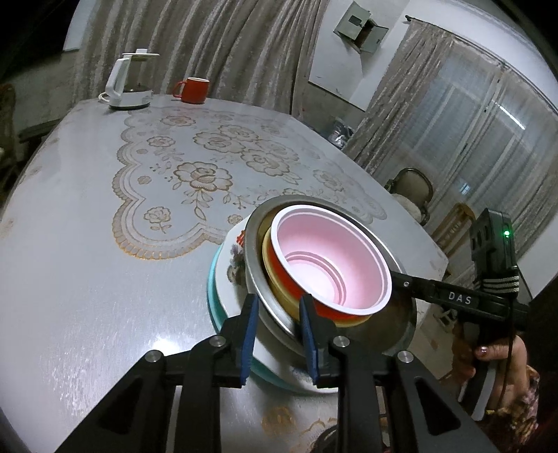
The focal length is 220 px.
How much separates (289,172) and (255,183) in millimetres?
110

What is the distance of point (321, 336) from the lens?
8.1 centimetres

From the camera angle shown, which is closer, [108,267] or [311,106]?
[108,267]

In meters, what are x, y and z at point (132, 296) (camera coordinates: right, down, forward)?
(-0.121, 0.045, 0.146)

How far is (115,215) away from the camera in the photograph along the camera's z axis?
0.188 meters

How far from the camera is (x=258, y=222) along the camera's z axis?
161mm

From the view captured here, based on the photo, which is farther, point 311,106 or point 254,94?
point 311,106

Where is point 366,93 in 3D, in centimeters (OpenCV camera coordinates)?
(122.9, -206.3, 221.5)

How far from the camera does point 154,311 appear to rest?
148 mm

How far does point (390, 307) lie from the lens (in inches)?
7.05

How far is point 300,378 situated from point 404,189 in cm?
233.3

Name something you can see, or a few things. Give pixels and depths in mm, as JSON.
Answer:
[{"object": "steel bowl", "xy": [279, 313], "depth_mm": 119}]

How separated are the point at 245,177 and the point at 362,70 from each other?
3.103 meters

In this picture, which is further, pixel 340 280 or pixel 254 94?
pixel 254 94

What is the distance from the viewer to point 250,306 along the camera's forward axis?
105 millimetres

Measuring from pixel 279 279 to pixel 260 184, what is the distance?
24.7cm

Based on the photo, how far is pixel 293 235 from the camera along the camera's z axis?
0.639ft

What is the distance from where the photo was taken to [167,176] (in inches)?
10.51
